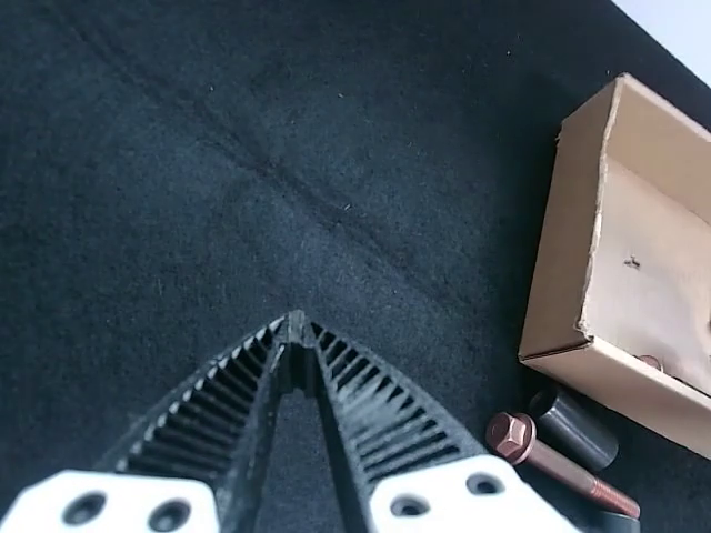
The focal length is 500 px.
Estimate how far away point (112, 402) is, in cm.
15.1
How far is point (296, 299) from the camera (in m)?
0.186
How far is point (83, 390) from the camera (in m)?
0.149
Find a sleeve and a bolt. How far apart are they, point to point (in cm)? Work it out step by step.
Sleeve: at (572, 426), depth ≈ 19.5 cm
Bolt: at (556, 460), depth ≈ 18.8 cm
Gap across the image ≈ 1.4 cm
Depth gap = 19.5 - 18.8 = 0.7 cm
Straight-line distance = sqrt(gap across the image^2 + depth gap^2) = sqrt(1.4^2 + 0.7^2) = 1.6 cm
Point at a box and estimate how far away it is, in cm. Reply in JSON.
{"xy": [561, 255], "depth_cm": 22.1}
